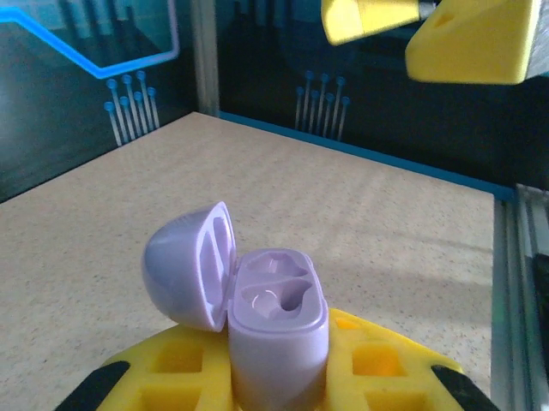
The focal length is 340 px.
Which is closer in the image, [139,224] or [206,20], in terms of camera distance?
[139,224]

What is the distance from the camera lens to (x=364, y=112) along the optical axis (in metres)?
0.716

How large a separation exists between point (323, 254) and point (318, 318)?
41.4 centimetres

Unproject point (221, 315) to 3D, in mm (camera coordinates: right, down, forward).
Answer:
(-10, 22, 66)

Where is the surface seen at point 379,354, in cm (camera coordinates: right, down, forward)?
(2.1, 3.0, 6.7)

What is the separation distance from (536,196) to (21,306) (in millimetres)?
815

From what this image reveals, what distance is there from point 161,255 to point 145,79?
2.453 feet

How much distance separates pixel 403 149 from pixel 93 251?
613 millimetres

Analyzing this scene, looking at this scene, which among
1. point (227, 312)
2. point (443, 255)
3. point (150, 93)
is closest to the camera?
point (227, 312)

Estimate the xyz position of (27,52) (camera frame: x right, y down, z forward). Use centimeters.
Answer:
(-37.7, -23.2, 50.3)

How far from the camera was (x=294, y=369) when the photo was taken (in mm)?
58

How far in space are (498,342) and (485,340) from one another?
0.078ft

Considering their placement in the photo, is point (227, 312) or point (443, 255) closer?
point (227, 312)

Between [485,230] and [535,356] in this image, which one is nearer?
[535,356]

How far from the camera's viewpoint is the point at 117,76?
2.130 ft

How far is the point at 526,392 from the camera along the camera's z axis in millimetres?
333

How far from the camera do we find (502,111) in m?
0.592

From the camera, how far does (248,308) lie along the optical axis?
0.064m

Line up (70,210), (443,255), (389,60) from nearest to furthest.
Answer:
(443,255) < (70,210) < (389,60)

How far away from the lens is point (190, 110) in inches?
33.81

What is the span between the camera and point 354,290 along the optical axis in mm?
419

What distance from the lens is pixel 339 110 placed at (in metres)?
0.742

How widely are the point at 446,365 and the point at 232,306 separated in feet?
0.135
